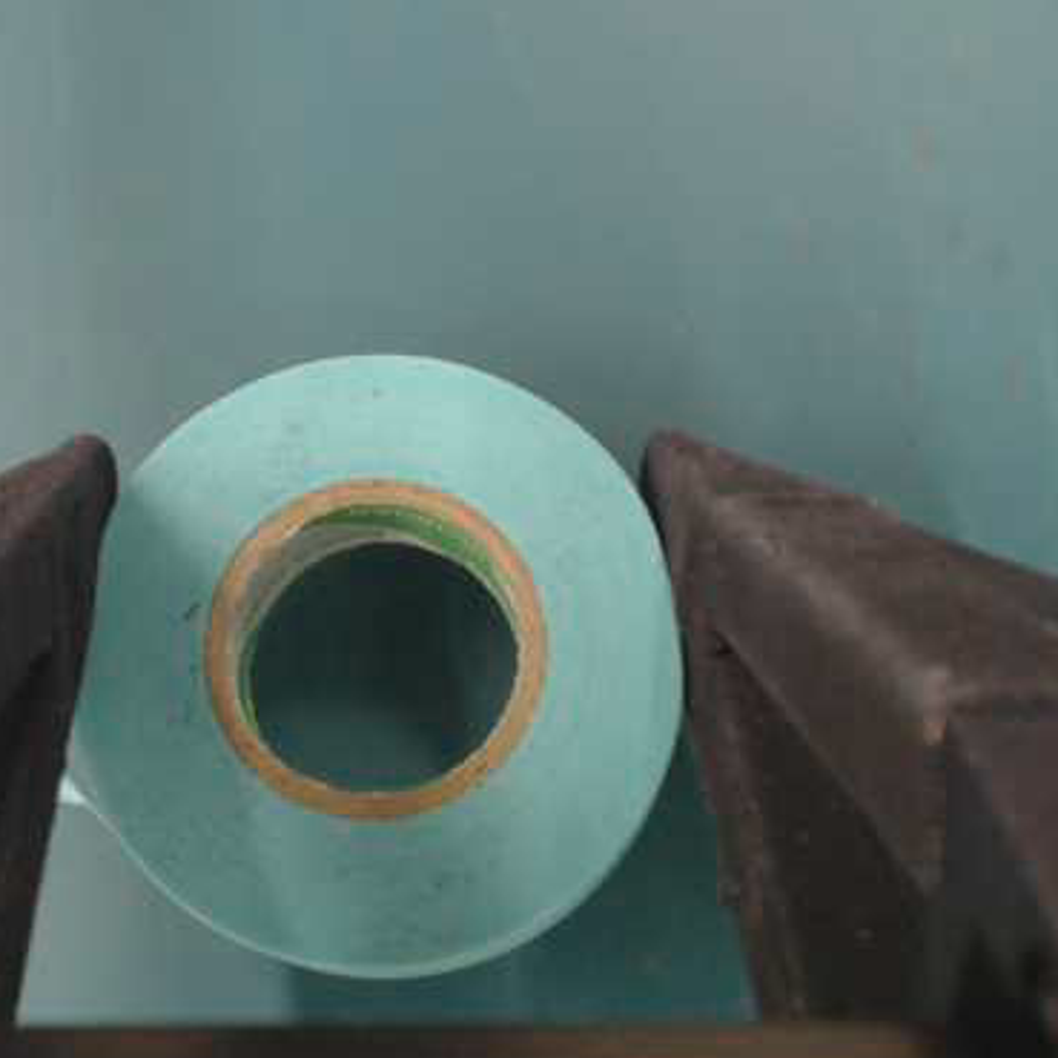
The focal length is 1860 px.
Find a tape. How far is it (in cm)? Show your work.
Location: (377, 875)
Edge pixels: (332, 974), (441, 362)
Size in pixels = sqrt((441 - 332)^2 + (974 - 362)^2) = 622 px
Real size: about 5.3 cm
Distance from the camera = focal length * real size / size in pixels = 1860 * 5.3 / 622 = 15.8 cm
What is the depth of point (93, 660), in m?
0.155
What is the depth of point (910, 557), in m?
0.117
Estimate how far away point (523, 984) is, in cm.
17.1
